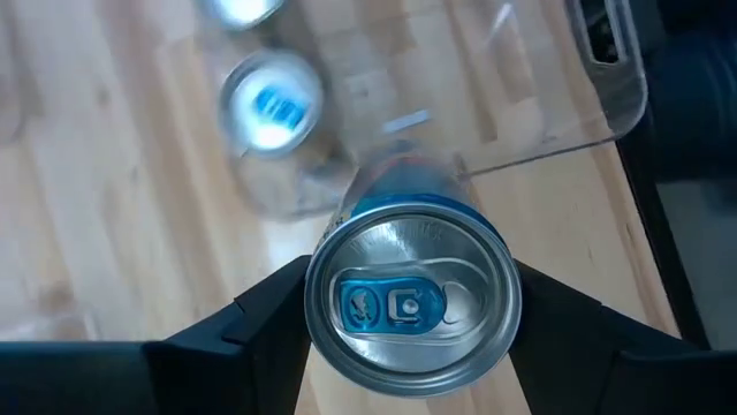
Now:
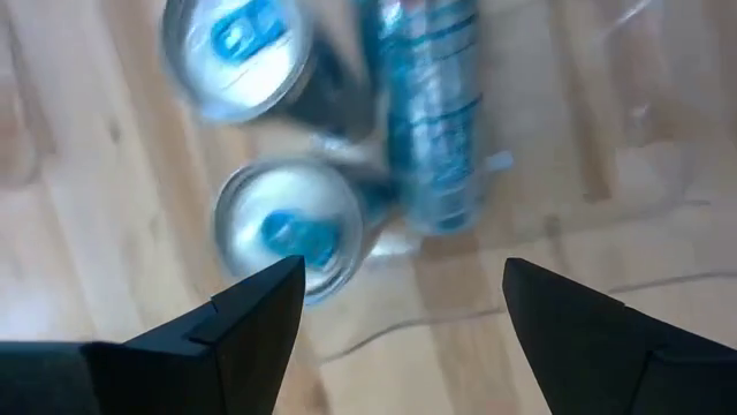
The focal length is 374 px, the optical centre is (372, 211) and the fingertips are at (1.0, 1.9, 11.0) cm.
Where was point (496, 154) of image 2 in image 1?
[417, 112]
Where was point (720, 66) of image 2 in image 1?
[556, 58]
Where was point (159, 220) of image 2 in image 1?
[139, 169]
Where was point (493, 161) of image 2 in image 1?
[415, 116]
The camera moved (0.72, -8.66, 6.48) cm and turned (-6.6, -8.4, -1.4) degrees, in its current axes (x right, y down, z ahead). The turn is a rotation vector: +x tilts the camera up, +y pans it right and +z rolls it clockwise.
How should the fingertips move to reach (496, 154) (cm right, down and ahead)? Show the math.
Match in image 1: (417, 112)
Lens distortion: small
Without the rotation = (417, 112) rotated by (6.6, 8.4, 1.4) degrees = (480, 62)
Parallax in y = 62 - 154 = -92 px
Pixels from centre = 62 - 211 = -149 px
Depth = (focal length * move down - pixels from centre * move ahead) / parallax = (374 * (-8.66) - (-149) * 6.48) / (-92) = (-3238.84 - (-965.52)) / (-92) = -2273.32 / (-92) = 24.7 cm
Right of the camera = (x - centre x) * depth / focal length = (496 - 372) * 24.7 / 374 = 8.2 cm
Down from the camera = (y - centre y) * depth / focal length = (154 - 211) * 24.7 / 374 = -3.8 cm
From the fingertips = (right, down, depth) - fingertips = (8.2, -3.8, 24.7) - (1.0, 1.9, 11.0) = (7.2, -5.7, 13.7) cm
If I closed now, would that point be between the fingertips? no
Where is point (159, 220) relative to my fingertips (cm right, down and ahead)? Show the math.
Match in image 1: (139, 169)
Lens distortion: small
Without the rotation = (139, 169) rotated by (6.6, 8.4, 1.4) degrees = (207, 125)
Parallax in y = 125 - 220 = -95 px
Pixels from centre = 125 - 211 = -86 px
Depth = (focal length * move down - pixels from centre * move ahead) / parallax = (374 * (-8.66) - (-86) * 6.48) / (-95) = (-3238.84 - (-557.28)) / (-95) = -2681.56 / (-95) = 28.2 cm
Right of the camera = (x - centre x) * depth / focal length = (159 - 372) * 28.2 / 374 = -16.1 cm
Down from the camera = (y - centre y) * depth / focal length = (220 - 211) * 28.2 / 374 = 0.7 cm
From the fingertips = (right, down, depth) - fingertips = (-16.1, 0.7, 28.2) - (1.0, 1.9, 11.0) = (-17.1, -1.2, 17.2) cm
If I closed now, would that point be between the fingertips? no
